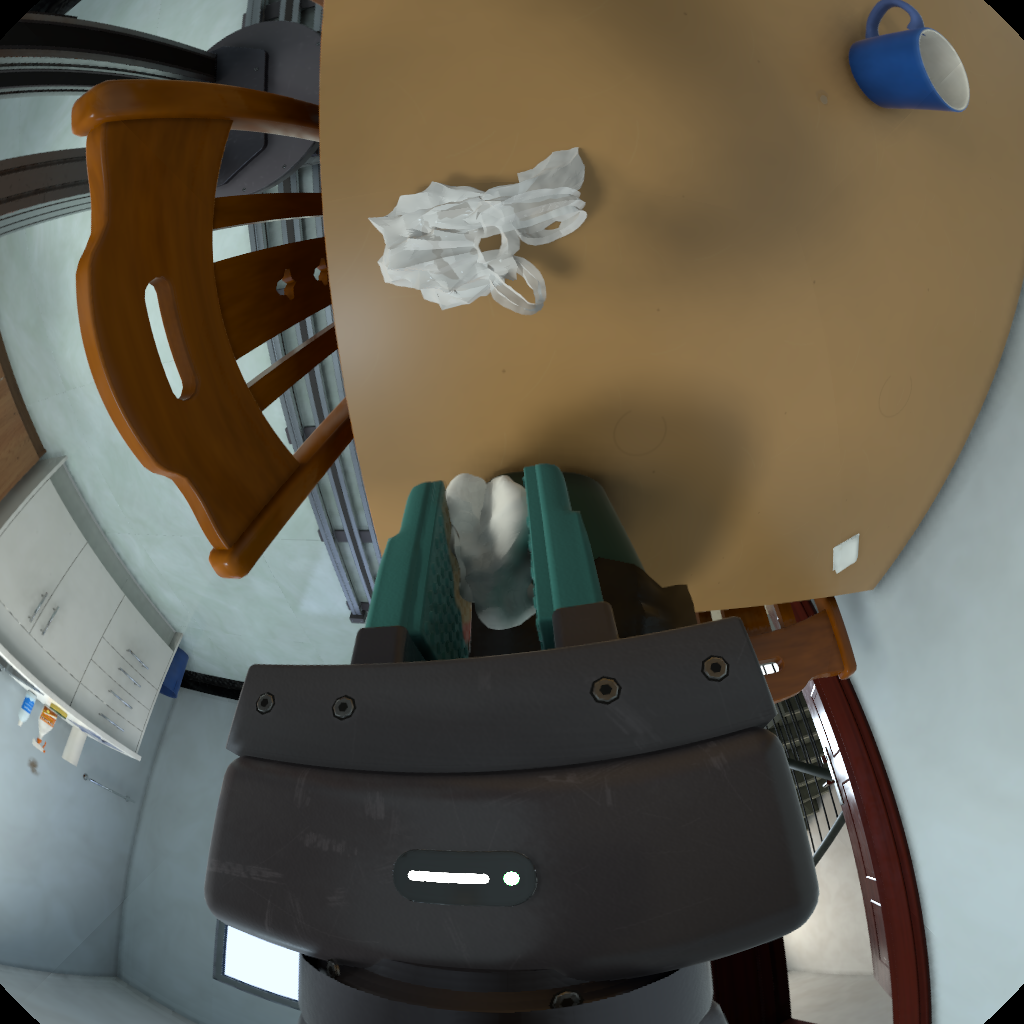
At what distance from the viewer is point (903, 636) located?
0.53m

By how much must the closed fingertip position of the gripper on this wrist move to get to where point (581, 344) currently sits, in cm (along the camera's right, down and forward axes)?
(6.5, -14.6, 20.6)

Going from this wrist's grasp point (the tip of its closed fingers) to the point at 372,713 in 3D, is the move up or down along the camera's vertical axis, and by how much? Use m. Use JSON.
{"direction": "down", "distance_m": 0.030}

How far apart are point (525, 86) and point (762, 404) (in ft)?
1.20

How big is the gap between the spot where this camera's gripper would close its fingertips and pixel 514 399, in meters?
0.26

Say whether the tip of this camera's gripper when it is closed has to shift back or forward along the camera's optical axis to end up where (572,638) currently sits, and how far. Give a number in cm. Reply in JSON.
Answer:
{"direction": "back", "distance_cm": 5.9}

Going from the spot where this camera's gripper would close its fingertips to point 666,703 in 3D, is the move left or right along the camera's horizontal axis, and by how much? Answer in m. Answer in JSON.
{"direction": "right", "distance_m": 0.028}

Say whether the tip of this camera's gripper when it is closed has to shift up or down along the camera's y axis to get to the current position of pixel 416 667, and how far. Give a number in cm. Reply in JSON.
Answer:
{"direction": "down", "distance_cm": 2.4}

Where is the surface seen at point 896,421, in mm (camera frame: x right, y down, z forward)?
(502, -118, 376)

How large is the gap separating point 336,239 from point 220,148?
0.14 m

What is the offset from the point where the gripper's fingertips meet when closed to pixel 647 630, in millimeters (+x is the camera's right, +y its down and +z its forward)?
(85, 67, 99)

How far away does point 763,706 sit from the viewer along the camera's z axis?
0.05m

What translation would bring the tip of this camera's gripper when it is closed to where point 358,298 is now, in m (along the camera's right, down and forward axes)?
(-0.122, -0.180, 0.171)

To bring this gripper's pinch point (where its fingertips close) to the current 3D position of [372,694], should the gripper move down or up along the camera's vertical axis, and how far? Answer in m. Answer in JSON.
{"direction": "down", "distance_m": 0.028}

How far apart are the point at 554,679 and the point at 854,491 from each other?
0.62m

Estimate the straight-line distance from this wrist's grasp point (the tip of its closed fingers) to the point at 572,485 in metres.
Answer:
0.27

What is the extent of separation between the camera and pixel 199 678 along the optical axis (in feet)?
8.20

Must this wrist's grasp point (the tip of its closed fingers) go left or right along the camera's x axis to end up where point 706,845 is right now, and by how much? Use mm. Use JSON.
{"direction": "right", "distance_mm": 30}

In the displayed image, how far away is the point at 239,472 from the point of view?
1.054ft

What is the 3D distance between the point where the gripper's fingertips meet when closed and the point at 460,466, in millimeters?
293
